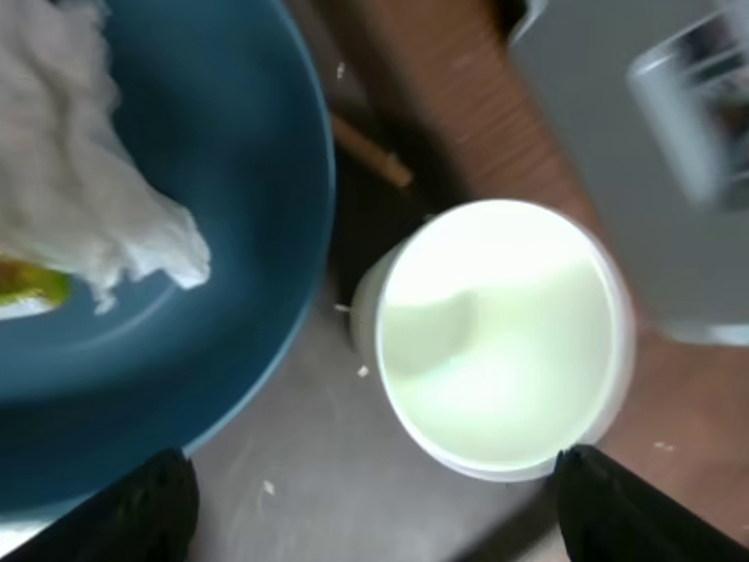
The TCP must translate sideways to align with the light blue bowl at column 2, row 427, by 12.0 centimeters left.
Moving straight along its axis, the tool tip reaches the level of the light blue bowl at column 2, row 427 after 7.1 centimeters.
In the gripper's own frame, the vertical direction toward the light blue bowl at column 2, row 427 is down.
